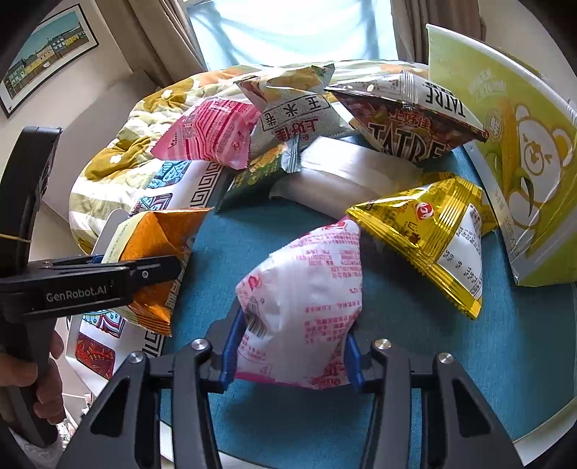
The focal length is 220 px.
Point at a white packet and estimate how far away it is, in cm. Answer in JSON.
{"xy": [301, 300], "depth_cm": 8.5}
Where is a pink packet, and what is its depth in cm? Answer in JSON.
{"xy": [215, 129], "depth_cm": 19.5}
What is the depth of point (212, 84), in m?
0.865
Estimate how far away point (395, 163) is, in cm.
14.4
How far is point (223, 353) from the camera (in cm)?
7.4
